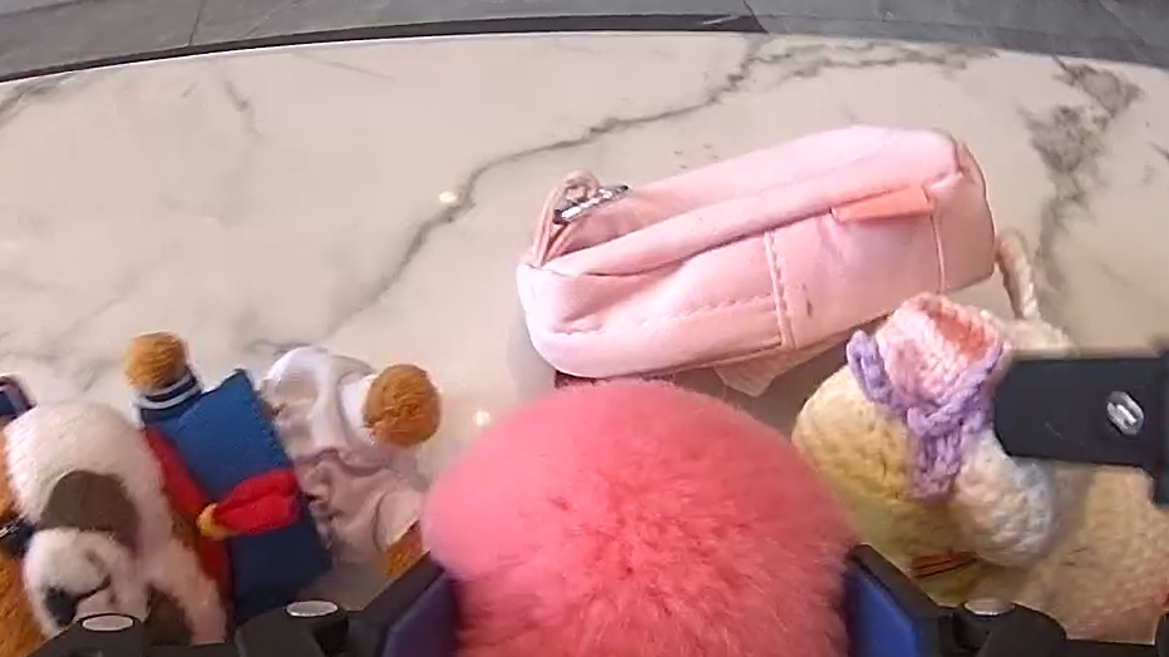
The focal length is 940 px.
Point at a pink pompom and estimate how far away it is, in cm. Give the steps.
Location: (640, 551)
Opposite edges: (459, 602), (839, 602)
Span in the image = 839 - 459 = 380 px
Actual span ≈ 5.4 cm
Distance from the camera = focal length · actual span / span in the image = 940 · 5.4 / 380 = 13.4 cm
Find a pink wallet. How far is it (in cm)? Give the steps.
Location: (751, 262)
Opposite edges: (523, 307), (992, 228)
Span in the image = √((992 - 523)² + (307 - 228)²) = 476 px
Actual span ≈ 11.7 cm
Distance from the camera = focal length · actual span / span in the image = 940 · 11.7 / 476 = 23.1 cm
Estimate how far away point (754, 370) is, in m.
0.225
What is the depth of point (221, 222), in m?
0.291
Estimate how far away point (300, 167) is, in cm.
31.5
